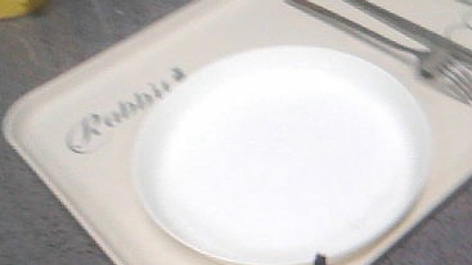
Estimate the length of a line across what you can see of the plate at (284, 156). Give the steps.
Physical size ≈ 18.2 cm
Opposite edges: (134, 158), (428, 158)
Apparent size = 428 - 134 = 294 px
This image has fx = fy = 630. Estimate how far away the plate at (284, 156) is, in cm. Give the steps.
Depth = focal length · physical size / apparent size = 630 · 18.2 / 294 = 39.0 cm
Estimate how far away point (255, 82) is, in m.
0.453
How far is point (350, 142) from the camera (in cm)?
41.1
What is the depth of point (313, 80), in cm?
45.1
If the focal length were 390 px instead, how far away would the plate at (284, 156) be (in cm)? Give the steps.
Depth = focal length · physical size / apparent size = 390 · 18.2 / 294 = 24.1 cm
